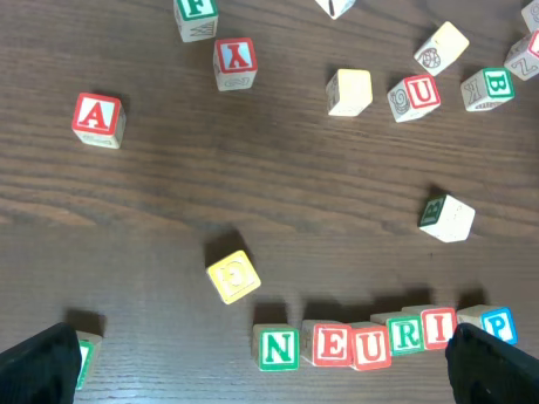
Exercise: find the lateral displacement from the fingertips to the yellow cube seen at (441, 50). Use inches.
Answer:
About 6.6 in right, I think.
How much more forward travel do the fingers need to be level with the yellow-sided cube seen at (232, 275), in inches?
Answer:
6.2 in in the pointing direction.
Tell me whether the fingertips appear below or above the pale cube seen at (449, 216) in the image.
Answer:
The fingertips appear below the pale cube seen at (449, 216) in the image.
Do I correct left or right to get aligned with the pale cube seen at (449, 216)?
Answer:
The answer is right.
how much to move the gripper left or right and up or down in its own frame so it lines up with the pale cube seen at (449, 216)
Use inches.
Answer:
Move 6.3 in right and 2.8 in down.
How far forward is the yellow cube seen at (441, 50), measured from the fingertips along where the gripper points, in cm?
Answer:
About 30.8 cm.
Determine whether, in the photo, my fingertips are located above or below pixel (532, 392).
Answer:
The fingertips appear above pixel (532, 392) in the photo.
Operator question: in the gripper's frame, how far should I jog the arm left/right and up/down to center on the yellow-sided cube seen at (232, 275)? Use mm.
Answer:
Go 20 mm left and 92 mm down.
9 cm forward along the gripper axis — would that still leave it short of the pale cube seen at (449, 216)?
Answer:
yes
